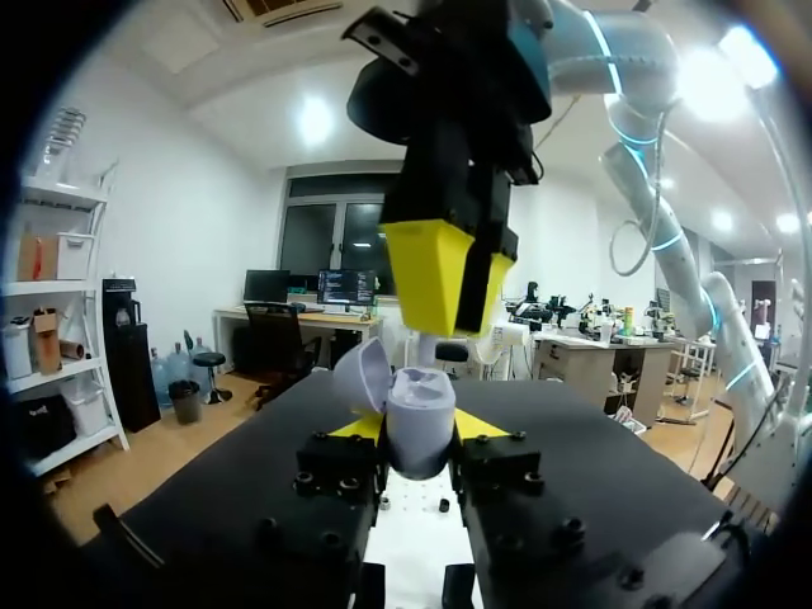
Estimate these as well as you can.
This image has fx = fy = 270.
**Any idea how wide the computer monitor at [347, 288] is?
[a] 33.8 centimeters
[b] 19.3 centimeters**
[a]

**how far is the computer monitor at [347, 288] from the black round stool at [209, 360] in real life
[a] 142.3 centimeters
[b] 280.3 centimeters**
[a]

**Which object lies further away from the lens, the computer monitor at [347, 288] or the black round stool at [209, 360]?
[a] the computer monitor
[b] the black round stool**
[a]

